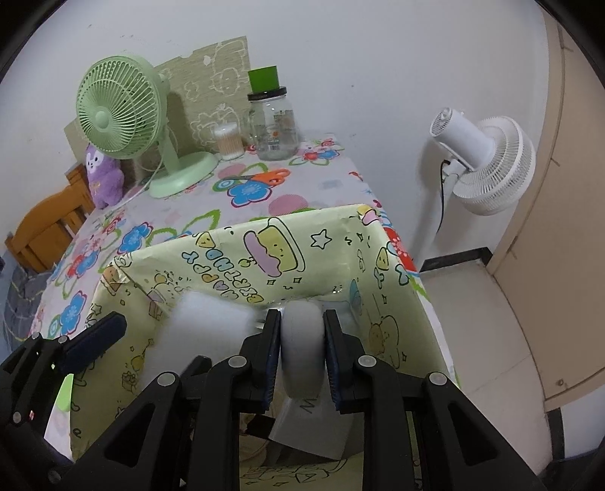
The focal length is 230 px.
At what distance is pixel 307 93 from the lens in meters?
0.447

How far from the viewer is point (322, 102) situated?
1.525ft

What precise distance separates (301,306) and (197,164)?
45.2 cm

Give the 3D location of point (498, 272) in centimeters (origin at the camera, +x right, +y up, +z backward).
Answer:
(104.8, -7.4, -90.3)

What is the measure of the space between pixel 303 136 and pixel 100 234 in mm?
520

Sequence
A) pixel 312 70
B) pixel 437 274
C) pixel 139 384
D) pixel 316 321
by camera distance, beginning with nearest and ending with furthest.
pixel 316 321, pixel 139 384, pixel 312 70, pixel 437 274

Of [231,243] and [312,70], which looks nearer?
[231,243]

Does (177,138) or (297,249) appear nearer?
(297,249)

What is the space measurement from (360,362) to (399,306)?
37mm

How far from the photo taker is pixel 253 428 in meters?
0.124

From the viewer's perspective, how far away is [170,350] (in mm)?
143

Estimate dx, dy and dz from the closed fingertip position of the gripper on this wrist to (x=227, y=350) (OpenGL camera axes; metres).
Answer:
(-0.047, -0.022, -0.006)

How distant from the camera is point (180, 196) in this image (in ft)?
1.283

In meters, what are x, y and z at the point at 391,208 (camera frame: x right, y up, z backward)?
(0.304, 0.168, -0.725)

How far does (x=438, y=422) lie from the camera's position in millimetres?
46

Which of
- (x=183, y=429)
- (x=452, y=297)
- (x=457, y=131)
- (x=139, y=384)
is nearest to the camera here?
(x=183, y=429)

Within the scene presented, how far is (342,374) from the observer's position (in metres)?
0.072

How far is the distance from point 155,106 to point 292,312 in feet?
1.242

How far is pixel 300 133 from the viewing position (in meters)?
0.519

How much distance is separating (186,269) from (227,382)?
0.335 ft

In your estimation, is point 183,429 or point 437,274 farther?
point 437,274

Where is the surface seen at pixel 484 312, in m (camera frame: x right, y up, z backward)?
(0.894, -0.260, -0.854)

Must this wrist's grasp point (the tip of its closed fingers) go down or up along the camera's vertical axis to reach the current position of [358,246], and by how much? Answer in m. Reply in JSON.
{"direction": "up", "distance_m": 0.044}

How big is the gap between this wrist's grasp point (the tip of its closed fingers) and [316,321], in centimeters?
2.7

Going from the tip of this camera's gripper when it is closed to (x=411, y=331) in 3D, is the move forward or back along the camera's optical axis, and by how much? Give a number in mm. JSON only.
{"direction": "back", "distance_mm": 39}

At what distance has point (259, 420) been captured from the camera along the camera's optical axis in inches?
5.03

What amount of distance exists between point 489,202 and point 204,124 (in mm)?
695
